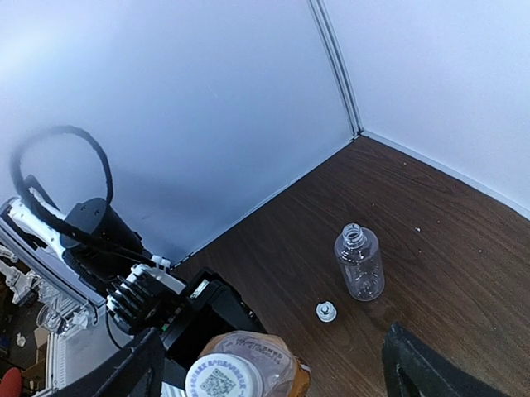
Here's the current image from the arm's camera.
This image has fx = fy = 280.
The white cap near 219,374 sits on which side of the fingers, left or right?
left
